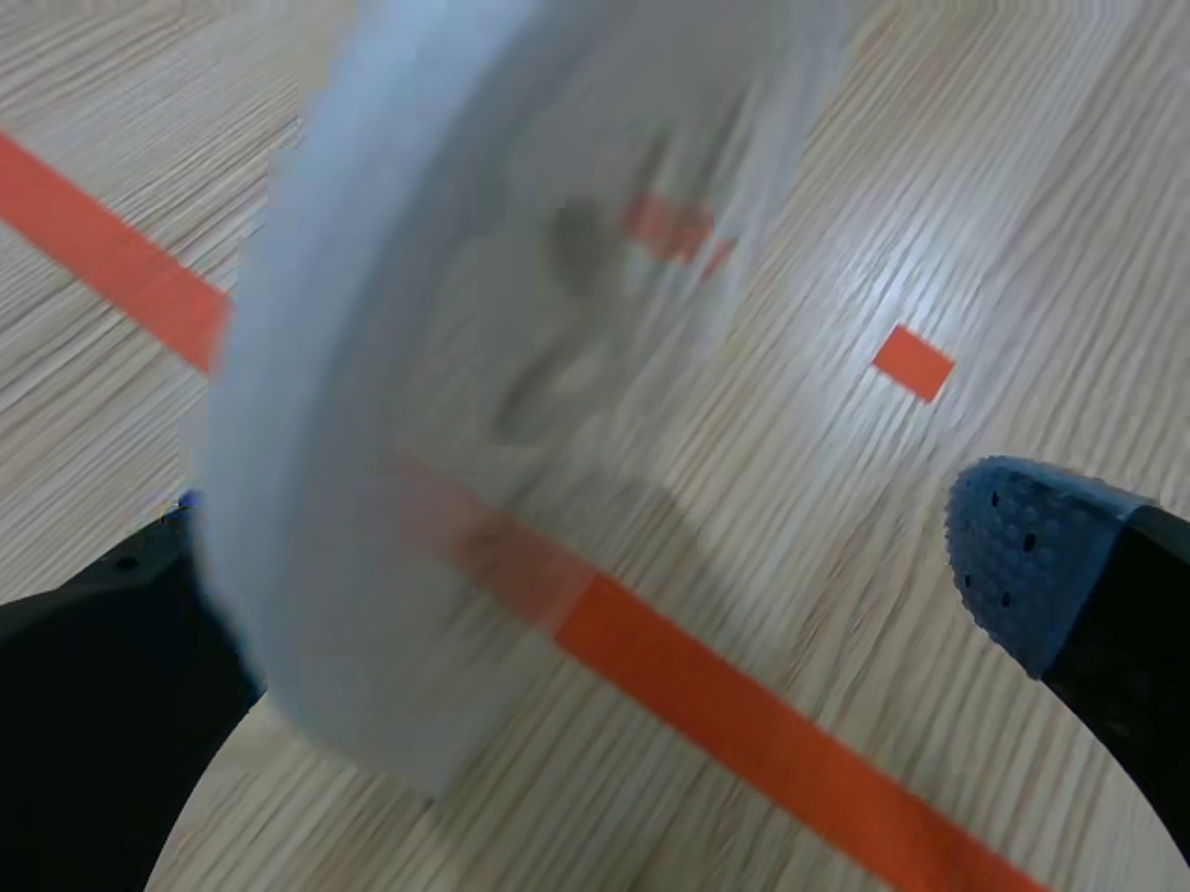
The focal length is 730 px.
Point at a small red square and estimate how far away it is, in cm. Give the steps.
Position in the image: (919, 367)
Opposite edges: (885, 344), (943, 382)
Span in the image = sqrt((943 - 885)^2 + (382 - 344)^2) = 69 px
Actual span: about 1.9 cm
Distance = focal length * actual span / span in the image = 730 * 1.9 / 69 = 20.1 cm
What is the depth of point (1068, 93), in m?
0.273
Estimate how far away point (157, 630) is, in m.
0.075
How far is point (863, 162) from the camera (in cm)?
24.5
